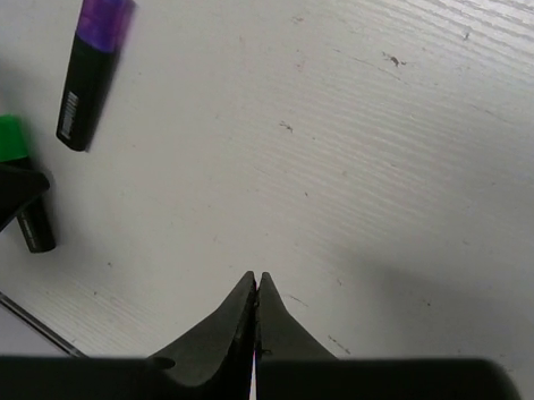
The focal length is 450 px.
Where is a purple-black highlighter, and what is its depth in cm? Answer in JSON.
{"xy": [108, 9], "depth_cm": 24.6}
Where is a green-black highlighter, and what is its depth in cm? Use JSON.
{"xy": [5, 132], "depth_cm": 31.7}
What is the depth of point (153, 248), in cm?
30.2
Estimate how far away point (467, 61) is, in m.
0.186
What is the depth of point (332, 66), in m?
0.212
